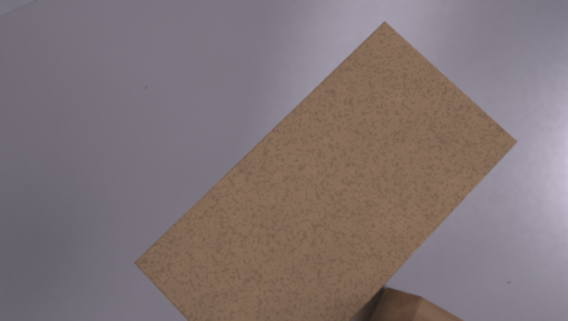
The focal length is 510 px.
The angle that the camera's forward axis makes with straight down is 11°.
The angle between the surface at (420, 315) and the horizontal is 0°.
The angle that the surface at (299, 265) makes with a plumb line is 90°.
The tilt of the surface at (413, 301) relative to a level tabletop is 90°.
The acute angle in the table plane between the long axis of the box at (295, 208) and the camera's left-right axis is 45°.
